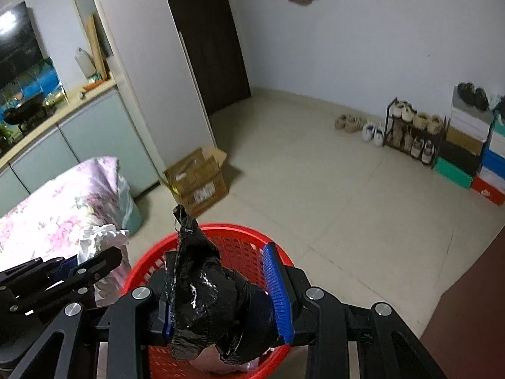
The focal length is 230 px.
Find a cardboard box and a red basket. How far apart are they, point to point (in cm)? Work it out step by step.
Cardboard box: pixel (195, 182), depth ≈ 114.3 cm
Red basket: pixel (240, 246), depth ≈ 28.9 cm
Gap across the image ≈ 21.2 cm
Depth gap = 114.3 − 28.9 = 85.4 cm
Straight-line distance = √(gap across the image² + depth gap²) = √(21.2² + 85.4²) = 88.0 cm
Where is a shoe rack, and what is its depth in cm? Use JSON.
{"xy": [416, 133], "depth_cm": 105.4}
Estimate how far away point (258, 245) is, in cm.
26.6
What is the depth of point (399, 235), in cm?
84.1
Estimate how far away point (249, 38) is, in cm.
190.0
